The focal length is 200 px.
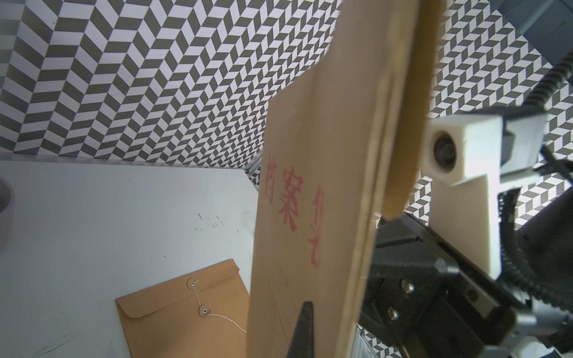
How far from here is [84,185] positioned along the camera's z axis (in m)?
0.396

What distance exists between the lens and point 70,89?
1.101 ft

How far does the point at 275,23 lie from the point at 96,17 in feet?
0.990

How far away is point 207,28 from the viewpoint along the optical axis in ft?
1.211

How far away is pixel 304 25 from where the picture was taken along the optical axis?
482 millimetres

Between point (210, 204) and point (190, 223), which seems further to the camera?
point (210, 204)

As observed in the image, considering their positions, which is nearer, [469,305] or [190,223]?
[469,305]

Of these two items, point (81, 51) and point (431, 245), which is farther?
point (81, 51)

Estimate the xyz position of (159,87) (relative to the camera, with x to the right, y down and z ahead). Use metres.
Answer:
(-0.285, -0.194, 0.402)

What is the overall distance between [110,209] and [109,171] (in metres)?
0.096

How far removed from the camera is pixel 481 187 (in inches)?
4.20

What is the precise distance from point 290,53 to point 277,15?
0.340 ft

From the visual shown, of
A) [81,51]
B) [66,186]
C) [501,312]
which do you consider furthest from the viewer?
[66,186]

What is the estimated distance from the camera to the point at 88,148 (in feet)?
1.369

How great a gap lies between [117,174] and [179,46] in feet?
0.993

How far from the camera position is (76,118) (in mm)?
369

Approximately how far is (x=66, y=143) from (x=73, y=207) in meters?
0.128

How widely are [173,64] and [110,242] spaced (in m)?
0.334

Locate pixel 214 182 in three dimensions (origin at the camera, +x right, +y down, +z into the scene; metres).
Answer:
(-0.290, -0.023, 0.674)

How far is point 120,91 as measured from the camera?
37.2cm

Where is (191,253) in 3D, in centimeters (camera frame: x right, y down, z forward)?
(-25.7, 13.9, 46.7)

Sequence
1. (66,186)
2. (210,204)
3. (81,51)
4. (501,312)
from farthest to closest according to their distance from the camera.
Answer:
1. (210,204)
2. (66,186)
3. (81,51)
4. (501,312)

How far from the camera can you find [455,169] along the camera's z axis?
0.105 m
